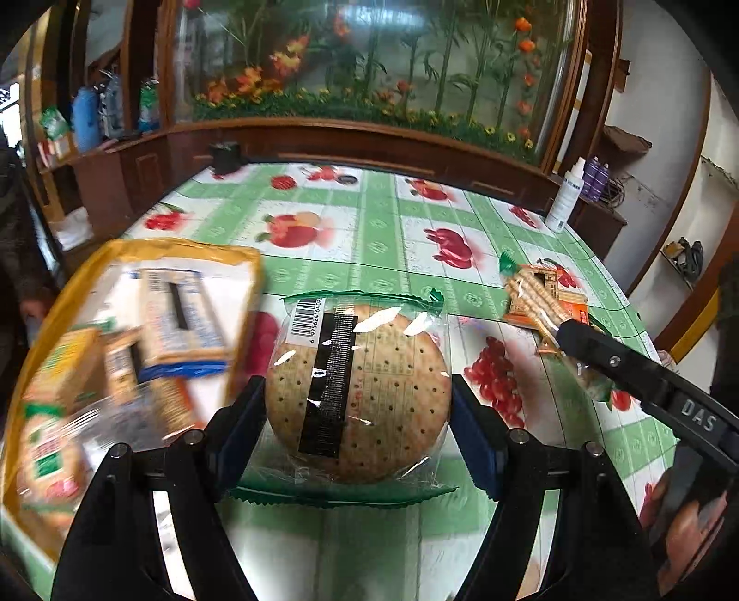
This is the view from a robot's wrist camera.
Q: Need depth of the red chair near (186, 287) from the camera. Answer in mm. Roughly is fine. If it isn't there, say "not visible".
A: not visible
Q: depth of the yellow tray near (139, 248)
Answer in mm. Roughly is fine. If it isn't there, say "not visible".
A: Approx. 223 mm.
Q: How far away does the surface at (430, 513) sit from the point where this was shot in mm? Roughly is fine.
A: Approx. 140 mm.
